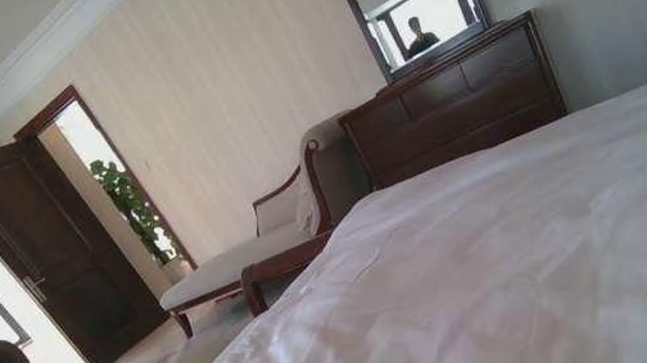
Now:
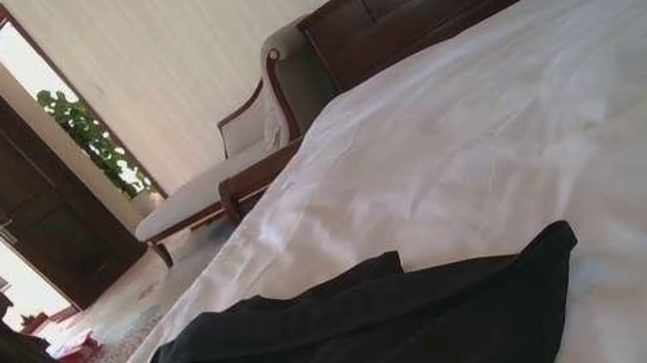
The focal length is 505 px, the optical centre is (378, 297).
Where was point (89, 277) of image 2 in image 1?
[109, 339]
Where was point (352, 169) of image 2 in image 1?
[375, 289]
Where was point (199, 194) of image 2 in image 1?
[226, 269]
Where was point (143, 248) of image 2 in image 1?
[165, 316]
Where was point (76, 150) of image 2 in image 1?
[117, 216]
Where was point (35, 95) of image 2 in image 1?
[88, 164]
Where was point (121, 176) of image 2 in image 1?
[156, 243]
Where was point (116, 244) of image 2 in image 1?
[141, 308]
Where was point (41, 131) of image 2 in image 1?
[89, 197]
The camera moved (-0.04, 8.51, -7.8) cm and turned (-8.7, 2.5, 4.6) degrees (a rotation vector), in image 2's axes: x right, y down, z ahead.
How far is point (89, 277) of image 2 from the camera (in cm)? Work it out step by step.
Match in image 1: (109, 339)
Lens distortion: small
Without the rotation = (109, 339) rotated by (8.7, -2.5, -4.6) degrees = (83, 285)
Parallax in y = 285 - 277 = 8 px, too small to triangulate
Depth ≈ 456.1 cm
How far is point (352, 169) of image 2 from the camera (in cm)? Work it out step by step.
Match in image 1: (375, 289)
Lens distortion: small
Without the rotation = (375, 289) rotated by (8.7, -2.5, -4.6) degrees = (349, 213)
Parallax in y = 213 - 169 = 44 px
Pixels from centre = 213 - 297 = -84 px
Depth = (focal length * move down - pixels from centre * move ahead) / parallax = (505 * 8.51 - (-84) * (-7.8)) / 44 = (4297.55 - 655.2) / 44 = 3642.35 / 44 = 82.8 cm
